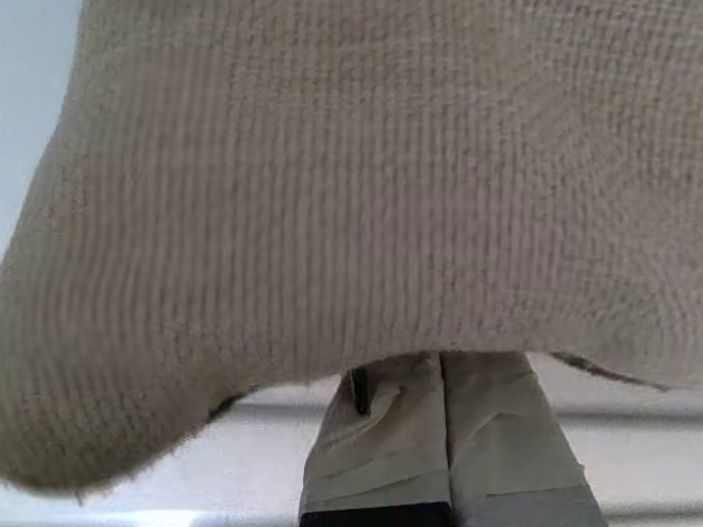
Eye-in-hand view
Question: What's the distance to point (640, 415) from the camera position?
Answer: 12.0 inches

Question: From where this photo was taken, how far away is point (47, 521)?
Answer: 8.8 inches

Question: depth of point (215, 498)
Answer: 9.5 inches

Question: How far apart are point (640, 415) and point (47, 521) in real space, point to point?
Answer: 9.6 inches

